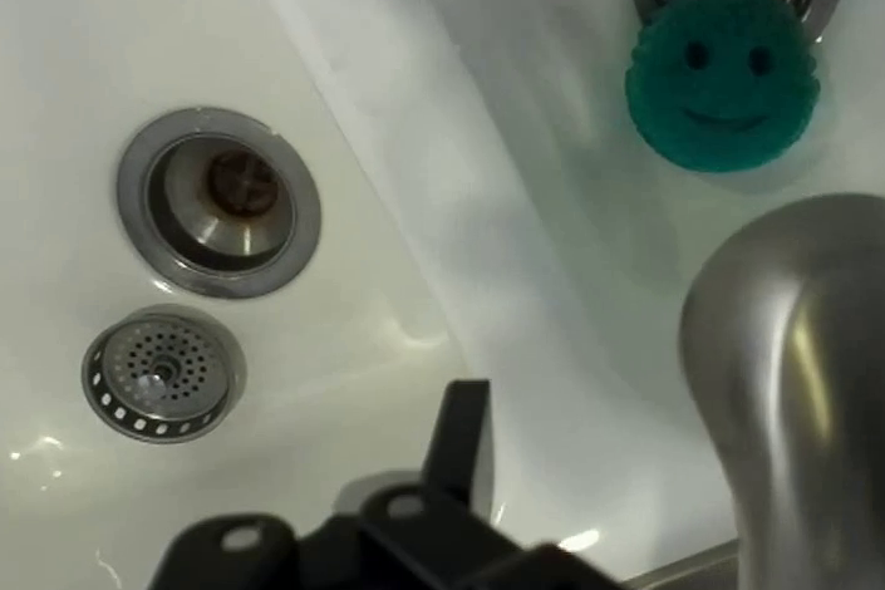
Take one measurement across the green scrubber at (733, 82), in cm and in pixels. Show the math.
Actual size ≈ 9.8 cm
Edges: (637, 46), (812, 112)
Size in pixels = √((812 − 637)² + (112 − 46)²) = 187 px
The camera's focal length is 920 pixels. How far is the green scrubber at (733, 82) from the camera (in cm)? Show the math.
Distance = focal length × actual size / size in pixels = 920 × 9.8 / 187 = 48.2 cm
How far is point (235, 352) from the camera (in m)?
0.558
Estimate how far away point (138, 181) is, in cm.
51.8
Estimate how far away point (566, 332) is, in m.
0.380
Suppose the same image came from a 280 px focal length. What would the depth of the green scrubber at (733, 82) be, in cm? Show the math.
Distance = focal length × actual size / size in pixels = 280 × 9.8 / 187 = 14.7 cm
